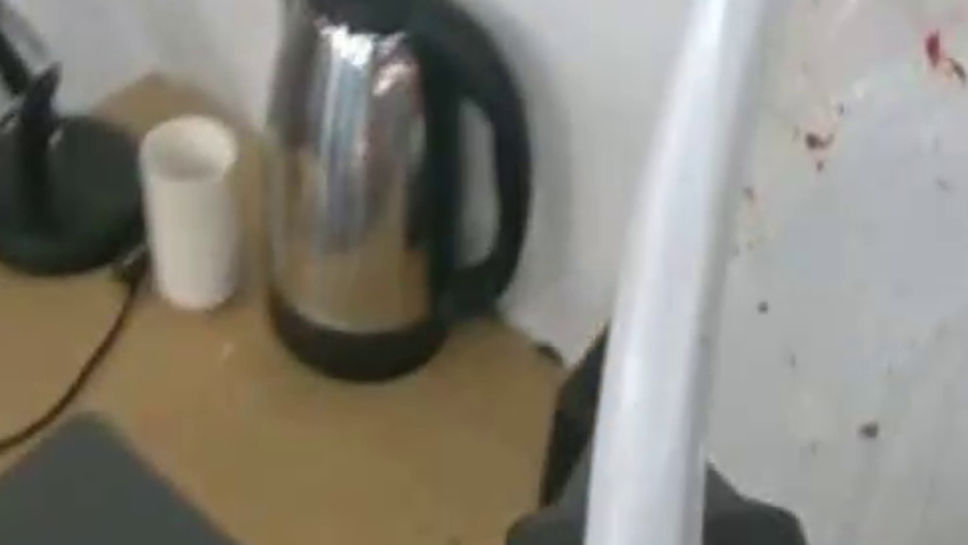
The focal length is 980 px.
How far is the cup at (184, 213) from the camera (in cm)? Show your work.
Real span ≈ 6.9 cm
Edge pixels: (146, 214), (238, 212)
Span in pixels = √((238 − 146)² + (214 − 212)²) = 92 px
Depth = focal length × real span ÷ span in pixels = 980 × 6.9 ÷ 92 = 73.5 cm
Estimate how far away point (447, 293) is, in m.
0.762
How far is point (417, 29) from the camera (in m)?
0.642
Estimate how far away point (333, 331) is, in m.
0.739
